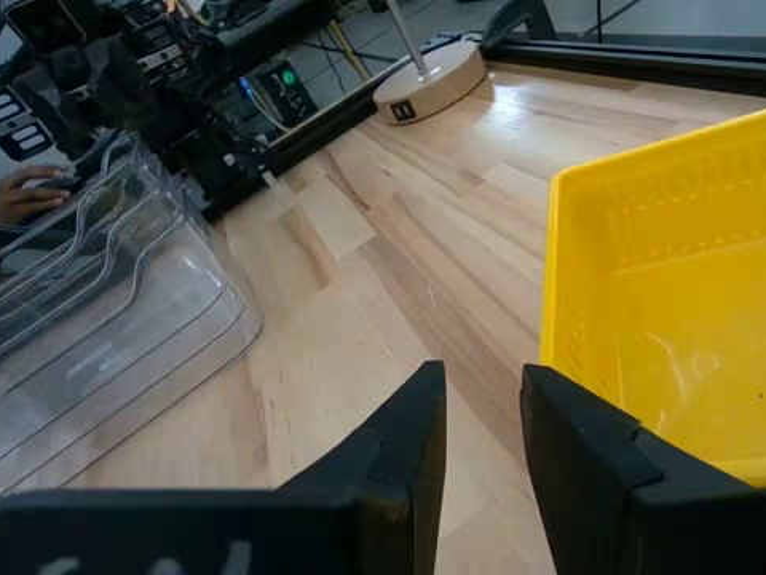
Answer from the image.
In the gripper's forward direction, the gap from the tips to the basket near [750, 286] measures 4 in.
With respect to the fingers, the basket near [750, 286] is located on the right.
